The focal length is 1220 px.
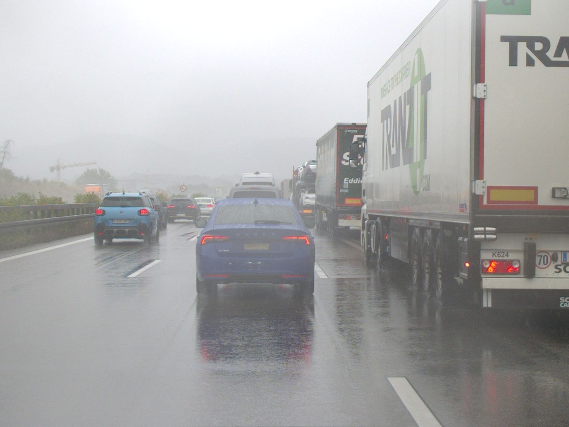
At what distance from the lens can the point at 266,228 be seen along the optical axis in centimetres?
1708

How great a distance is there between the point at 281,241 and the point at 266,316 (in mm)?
1065

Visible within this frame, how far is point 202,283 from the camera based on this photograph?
1697 centimetres

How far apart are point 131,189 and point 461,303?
78.0 feet

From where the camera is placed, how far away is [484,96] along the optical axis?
1321 cm

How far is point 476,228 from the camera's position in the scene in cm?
1324

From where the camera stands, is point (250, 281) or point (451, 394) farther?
point (250, 281)

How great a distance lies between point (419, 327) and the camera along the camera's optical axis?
43.4 ft

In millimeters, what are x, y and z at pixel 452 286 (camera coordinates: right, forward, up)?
(1828, 13249, -786)

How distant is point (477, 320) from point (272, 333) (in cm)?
446

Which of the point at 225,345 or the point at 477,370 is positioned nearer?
the point at 477,370

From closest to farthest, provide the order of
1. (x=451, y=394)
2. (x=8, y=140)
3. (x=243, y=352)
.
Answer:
1. (x=451, y=394)
2. (x=243, y=352)
3. (x=8, y=140)

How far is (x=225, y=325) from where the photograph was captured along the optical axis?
17.0 meters

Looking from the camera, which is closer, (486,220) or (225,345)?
(486,220)

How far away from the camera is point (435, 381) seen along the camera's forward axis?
520 inches

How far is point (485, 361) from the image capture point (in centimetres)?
1309

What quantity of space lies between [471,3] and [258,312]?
5.77m

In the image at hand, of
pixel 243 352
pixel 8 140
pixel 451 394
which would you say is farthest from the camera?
pixel 8 140

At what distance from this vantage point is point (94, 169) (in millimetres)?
31440

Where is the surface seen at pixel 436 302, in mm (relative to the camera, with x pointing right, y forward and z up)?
(1651, 13280, -965)

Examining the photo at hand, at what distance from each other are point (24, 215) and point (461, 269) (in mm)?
19983

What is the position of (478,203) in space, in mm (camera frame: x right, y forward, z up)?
(2104, 13209, 110)

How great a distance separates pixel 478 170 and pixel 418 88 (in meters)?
1.09
